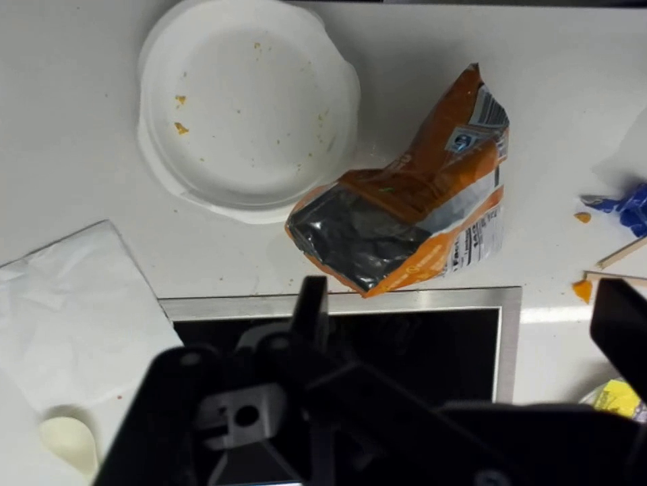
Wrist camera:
What's the z-distance of the white plate at column 248, row 102 from the camera? Answer in a sentence.
=> From where the picture was taken, the white plate at column 248, row 102 is about 13.4 inches away.
How far from the camera would you say the orange packet at column 430, row 190 is? Answer in a sentence.
=> The estimated depth of the orange packet at column 430, row 190 from the camera is 9.3 inches.
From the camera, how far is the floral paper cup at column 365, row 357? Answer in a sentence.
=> I can't find the floral paper cup in this picture.
So is point column 402, row 62 further from the camera than 6.6 inches, would you say? (yes/no)
=> yes
Find the blue wrapper. Give the pixel, then the depth in inches.
=> column 642, row 208, 14.1 inches
Does this frame include the napkin? (yes/no)
=> yes
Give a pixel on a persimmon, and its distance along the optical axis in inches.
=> I don't see the persimmon anywhere in the frame.
